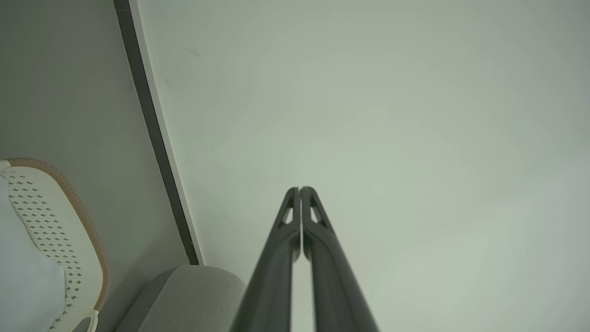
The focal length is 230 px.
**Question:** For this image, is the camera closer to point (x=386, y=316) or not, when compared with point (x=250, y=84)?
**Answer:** no

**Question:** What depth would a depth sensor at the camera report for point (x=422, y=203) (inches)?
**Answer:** roughly 32.3 inches

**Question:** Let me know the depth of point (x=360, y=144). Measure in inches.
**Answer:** roughly 28.5 inches

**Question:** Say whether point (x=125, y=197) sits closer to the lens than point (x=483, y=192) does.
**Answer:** yes

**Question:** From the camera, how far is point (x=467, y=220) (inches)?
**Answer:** roughly 33.3 inches

